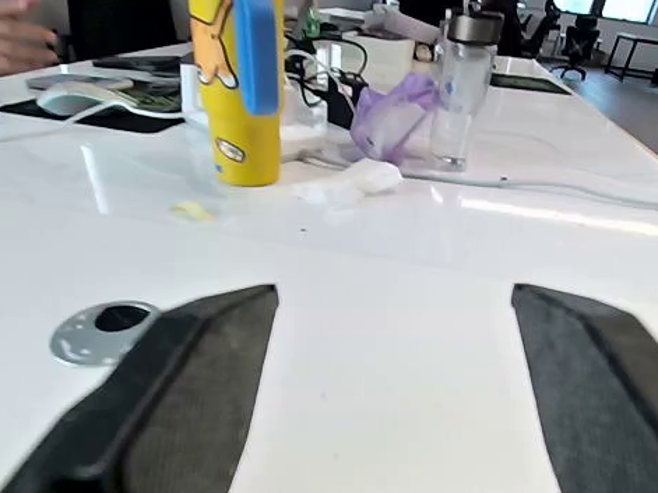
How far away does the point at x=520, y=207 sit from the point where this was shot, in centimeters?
The depth is 41.7 centimeters.

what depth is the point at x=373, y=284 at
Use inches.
Somewhere near 11.8 inches.

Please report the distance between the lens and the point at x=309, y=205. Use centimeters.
About 41.0 centimeters from the camera.

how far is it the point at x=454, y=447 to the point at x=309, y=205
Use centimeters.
I get 26.9 centimeters.

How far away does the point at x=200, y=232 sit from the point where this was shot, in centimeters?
35.9 centimeters from the camera.

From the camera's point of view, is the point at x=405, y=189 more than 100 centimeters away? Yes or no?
no

